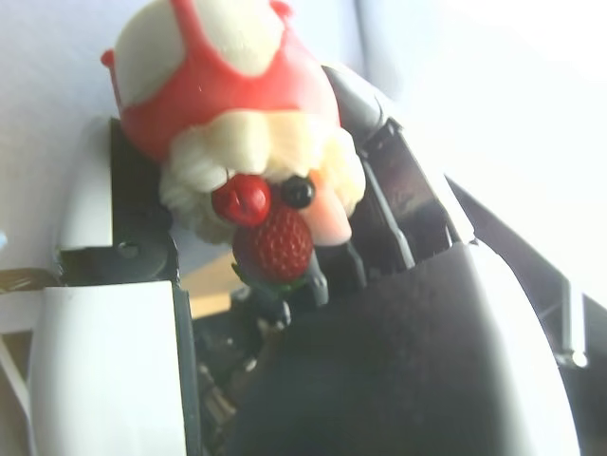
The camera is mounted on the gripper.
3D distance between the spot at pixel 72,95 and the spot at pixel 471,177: 51.3 cm
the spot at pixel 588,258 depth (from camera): 45.5 cm
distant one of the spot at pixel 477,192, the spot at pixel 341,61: the spot at pixel 477,192
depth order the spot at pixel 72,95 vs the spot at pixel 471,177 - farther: the spot at pixel 471,177
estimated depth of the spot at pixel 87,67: 23.1 cm
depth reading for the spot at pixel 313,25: 34.9 cm
